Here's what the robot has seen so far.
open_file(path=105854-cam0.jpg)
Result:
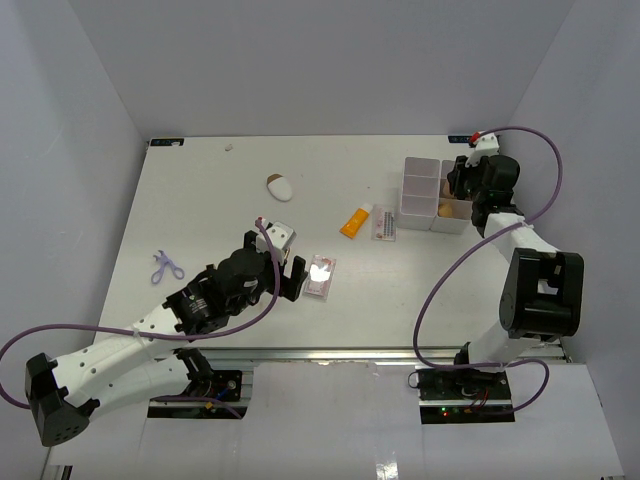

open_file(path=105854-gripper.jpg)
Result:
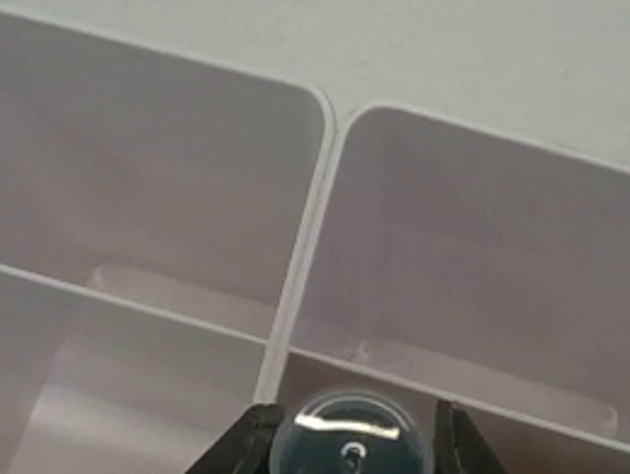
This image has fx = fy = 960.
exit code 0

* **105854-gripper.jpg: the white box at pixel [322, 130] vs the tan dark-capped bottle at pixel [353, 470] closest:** The tan dark-capped bottle
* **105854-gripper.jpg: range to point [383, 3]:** 36.7 cm
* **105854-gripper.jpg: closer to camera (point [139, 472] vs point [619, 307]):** Point [619, 307]
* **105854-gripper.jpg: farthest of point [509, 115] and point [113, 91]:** Point [509, 115]
